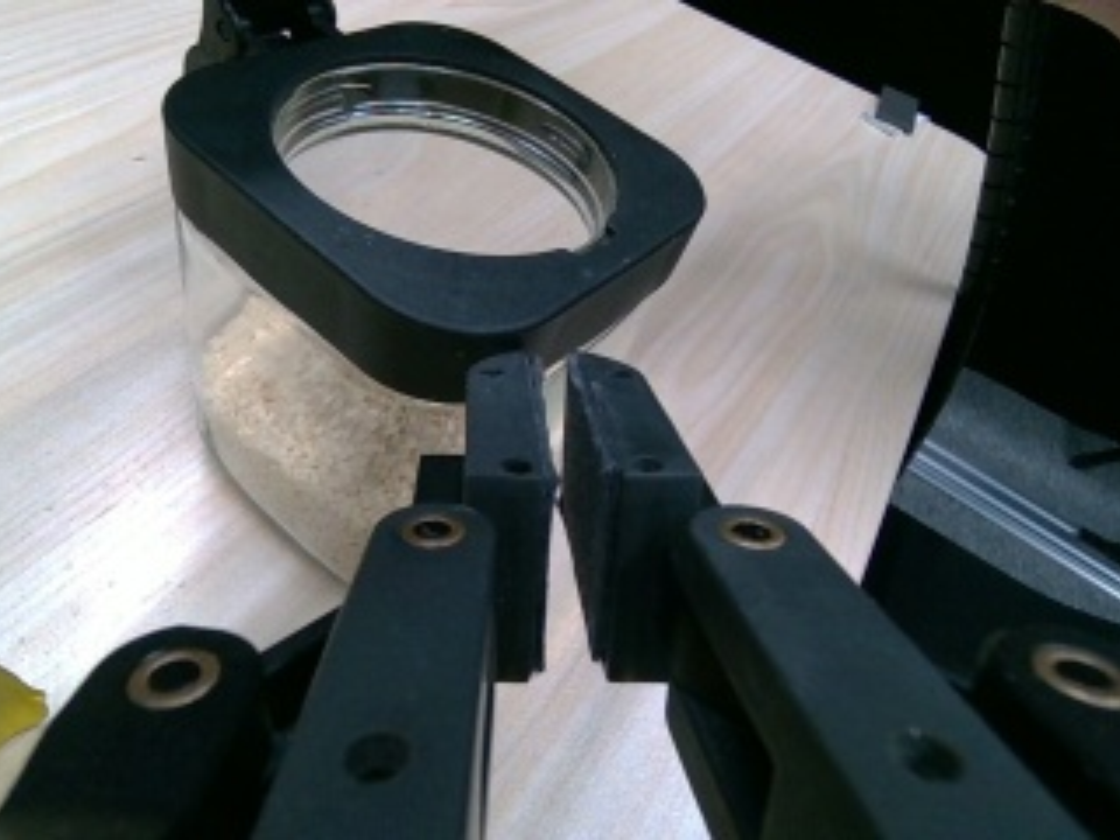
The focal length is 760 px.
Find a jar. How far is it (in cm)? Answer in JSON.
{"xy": [344, 316], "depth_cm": 10.4}
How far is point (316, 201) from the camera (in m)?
0.108
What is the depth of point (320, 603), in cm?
15.7
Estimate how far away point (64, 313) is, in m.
0.190
